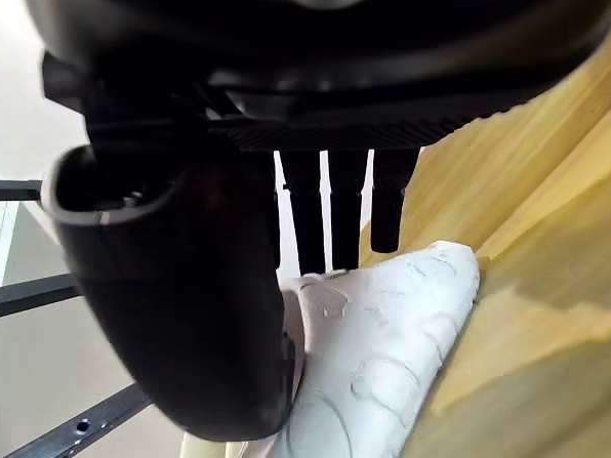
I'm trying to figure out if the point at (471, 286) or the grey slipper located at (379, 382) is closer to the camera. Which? The grey slipper located at (379, 382)
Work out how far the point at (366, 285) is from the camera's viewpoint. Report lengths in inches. Roughly 5 inches
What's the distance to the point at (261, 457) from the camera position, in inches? Roughly 4 inches
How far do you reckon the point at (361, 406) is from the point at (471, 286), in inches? Roughly 3 inches
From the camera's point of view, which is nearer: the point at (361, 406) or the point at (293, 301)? The point at (361, 406)
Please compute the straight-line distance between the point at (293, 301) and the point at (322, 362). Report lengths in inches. Roughly 1 inch
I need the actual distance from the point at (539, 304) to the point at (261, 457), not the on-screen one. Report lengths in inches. Roughly 4 inches
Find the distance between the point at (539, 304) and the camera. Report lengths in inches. Roughly 4 inches
